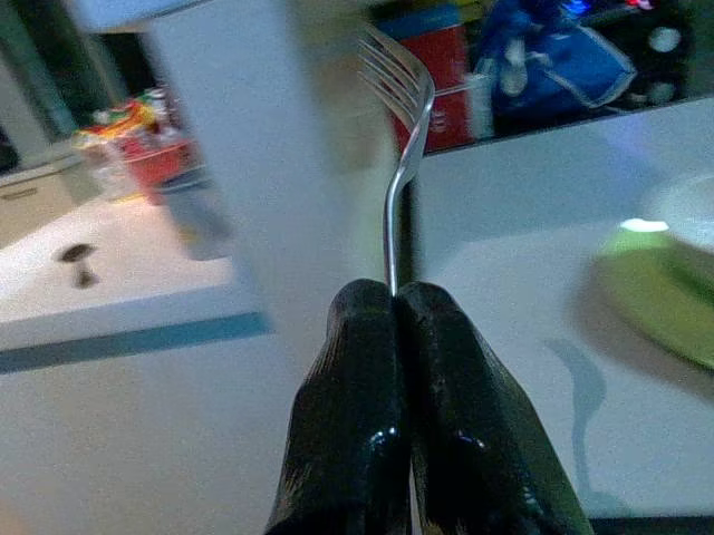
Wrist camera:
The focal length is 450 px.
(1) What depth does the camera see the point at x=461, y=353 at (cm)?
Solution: About 6.8 cm
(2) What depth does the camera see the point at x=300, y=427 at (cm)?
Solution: About 6.2 cm
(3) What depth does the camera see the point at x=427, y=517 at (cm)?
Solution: About 6.2 cm
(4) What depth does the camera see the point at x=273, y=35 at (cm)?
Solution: About 27.7 cm
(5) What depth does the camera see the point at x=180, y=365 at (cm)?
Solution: About 44.4 cm
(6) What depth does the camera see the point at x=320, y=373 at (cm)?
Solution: About 6.9 cm
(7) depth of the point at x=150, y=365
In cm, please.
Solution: About 45.0 cm
